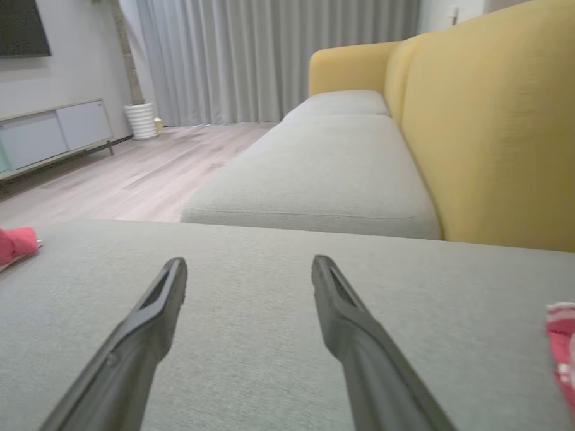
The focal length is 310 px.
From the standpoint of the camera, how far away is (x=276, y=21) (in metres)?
3.45

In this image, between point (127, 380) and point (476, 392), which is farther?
point (476, 392)

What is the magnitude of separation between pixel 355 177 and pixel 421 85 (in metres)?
0.54

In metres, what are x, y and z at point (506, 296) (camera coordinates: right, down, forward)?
(0.221, 0.083, 0.336)

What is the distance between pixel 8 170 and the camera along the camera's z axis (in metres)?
1.86

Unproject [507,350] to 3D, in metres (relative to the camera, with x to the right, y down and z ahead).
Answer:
(0.183, 0.113, 0.271)

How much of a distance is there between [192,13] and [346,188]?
3.81 metres

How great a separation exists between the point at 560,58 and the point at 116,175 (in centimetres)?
240.2

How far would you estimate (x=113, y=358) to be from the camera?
0.06 m

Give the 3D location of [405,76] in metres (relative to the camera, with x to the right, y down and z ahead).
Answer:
(0.518, -0.618, 1.510)

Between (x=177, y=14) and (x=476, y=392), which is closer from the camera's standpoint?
(x=476, y=392)

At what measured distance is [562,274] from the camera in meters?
0.38

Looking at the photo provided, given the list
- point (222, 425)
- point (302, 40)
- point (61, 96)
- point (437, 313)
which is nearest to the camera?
point (222, 425)

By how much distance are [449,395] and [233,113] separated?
403.1 cm

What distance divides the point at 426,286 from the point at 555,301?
0.12 meters

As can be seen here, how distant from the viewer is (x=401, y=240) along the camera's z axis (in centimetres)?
46.8

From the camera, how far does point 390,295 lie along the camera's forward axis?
33.4 centimetres

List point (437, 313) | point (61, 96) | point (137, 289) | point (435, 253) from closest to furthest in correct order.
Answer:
point (437, 313) < point (137, 289) < point (435, 253) < point (61, 96)

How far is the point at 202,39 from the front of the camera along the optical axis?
3641 mm

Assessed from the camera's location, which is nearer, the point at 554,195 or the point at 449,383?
the point at 449,383

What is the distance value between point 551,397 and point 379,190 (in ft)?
1.62

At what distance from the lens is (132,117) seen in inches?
131.03

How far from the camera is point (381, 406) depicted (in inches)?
2.43
